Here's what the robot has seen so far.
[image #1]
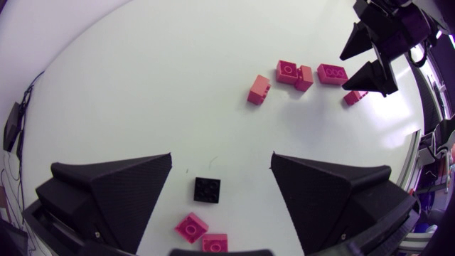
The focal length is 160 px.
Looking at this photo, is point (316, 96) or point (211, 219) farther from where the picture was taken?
point (316, 96)
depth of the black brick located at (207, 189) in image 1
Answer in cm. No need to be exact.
18 centimetres
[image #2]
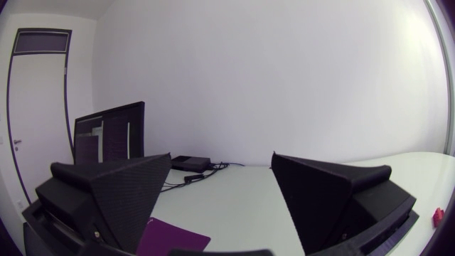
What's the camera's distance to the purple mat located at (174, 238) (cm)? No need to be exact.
36 centimetres
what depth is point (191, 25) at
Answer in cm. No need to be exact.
95 centimetres
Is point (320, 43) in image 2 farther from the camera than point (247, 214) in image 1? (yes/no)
yes
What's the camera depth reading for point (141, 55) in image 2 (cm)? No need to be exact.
119 centimetres
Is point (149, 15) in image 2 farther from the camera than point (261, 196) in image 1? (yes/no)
yes
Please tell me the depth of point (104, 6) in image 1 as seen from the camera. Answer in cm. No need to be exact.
34 centimetres
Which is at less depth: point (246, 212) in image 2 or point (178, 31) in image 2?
point (246, 212) in image 2
